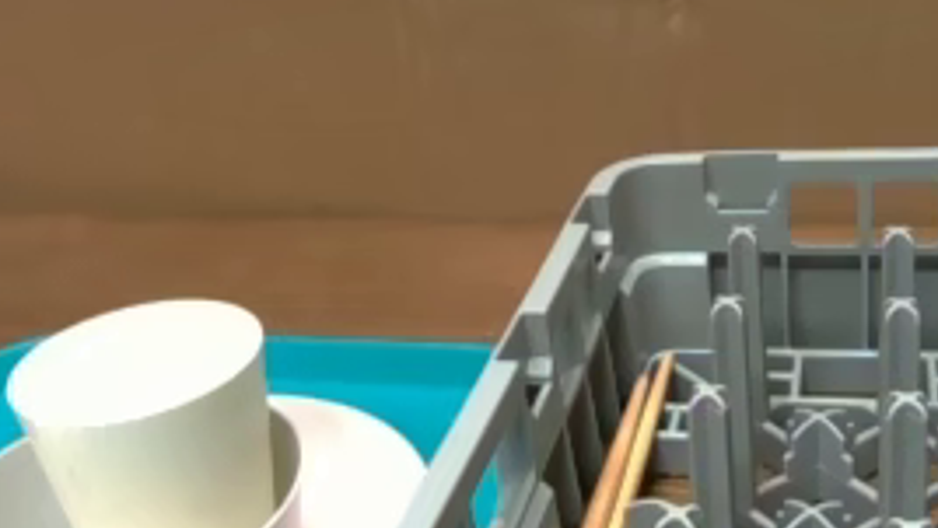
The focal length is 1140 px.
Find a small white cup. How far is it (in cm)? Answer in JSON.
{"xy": [141, 389], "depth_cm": 34.1}
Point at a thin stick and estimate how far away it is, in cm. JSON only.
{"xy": [645, 431], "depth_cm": 41.2}
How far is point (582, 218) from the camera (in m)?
0.422
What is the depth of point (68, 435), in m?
0.327
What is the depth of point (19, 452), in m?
0.389
